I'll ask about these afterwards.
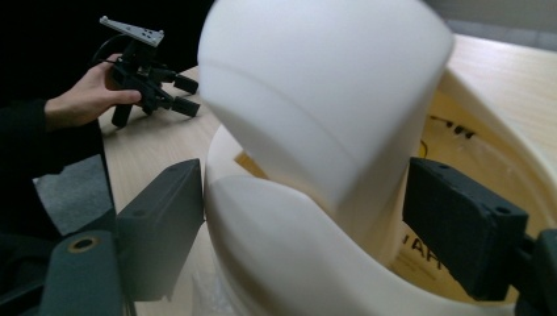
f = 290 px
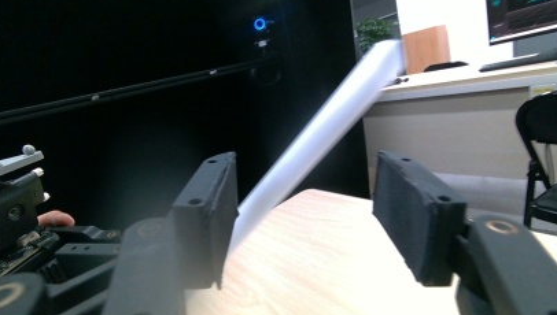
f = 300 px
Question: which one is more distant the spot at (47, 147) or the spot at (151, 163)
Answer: The spot at (151, 163), by depth.

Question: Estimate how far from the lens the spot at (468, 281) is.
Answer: About 6.9 centimeters from the camera.

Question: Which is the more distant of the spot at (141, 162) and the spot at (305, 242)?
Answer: The spot at (141, 162) is further.

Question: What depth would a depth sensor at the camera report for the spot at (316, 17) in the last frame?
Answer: Roughly 156.8 centimeters from the viewpoint.

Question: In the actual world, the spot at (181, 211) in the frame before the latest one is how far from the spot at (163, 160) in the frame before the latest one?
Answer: Estimated: 32.7 centimeters.

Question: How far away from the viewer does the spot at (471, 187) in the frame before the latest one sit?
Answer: Estimated at 7.5 centimeters.

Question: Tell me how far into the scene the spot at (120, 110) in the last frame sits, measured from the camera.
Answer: The depth is 129.4 centimeters.

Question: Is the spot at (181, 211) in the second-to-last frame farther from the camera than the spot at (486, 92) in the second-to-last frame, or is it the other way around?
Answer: It's the spot at (486, 92) in the second-to-last frame.

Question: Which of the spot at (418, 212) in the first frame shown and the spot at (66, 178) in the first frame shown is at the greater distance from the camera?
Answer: The spot at (66, 178) in the first frame shown is more distant.

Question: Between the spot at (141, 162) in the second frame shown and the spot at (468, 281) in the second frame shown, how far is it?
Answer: About 147.5 centimeters apart.

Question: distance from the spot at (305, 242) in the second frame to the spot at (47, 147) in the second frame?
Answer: About 110.8 centimeters.

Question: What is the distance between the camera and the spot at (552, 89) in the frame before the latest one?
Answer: I'd say 34.3 centimeters.

